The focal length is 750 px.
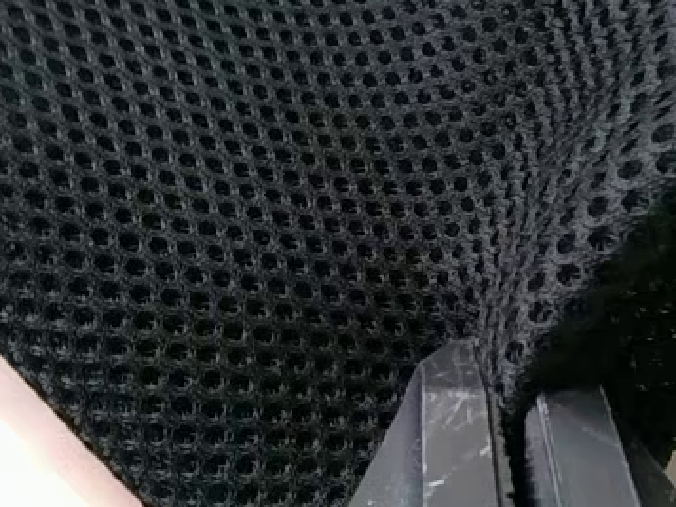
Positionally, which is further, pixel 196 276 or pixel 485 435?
pixel 196 276

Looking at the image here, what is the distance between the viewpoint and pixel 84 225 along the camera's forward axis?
0.10m

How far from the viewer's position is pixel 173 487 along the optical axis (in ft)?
0.30

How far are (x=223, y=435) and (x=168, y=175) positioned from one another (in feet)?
0.12

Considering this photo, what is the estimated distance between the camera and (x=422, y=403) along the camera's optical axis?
69mm

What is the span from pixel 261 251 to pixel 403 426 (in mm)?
43

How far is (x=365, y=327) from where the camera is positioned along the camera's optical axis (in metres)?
0.10

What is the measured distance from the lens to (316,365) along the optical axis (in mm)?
100

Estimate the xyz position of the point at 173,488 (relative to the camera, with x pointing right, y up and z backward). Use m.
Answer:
(-0.020, -0.029, -0.092)

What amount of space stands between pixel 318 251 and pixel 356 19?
40mm

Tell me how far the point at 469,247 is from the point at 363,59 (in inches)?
1.48

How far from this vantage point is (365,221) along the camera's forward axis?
109mm

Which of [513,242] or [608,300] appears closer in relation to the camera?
[608,300]

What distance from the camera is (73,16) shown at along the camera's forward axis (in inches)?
4.69

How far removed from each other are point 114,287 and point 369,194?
0.04 metres

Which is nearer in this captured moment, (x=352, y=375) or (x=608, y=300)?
(x=608, y=300)

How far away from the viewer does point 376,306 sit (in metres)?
0.10

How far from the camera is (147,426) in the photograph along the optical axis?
0.313 ft

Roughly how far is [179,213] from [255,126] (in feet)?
0.06

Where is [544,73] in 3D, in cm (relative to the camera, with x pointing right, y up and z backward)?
(2.9, 2.6, -10.7)

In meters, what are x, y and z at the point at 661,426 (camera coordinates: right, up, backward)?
(0.036, -0.019, -0.078)
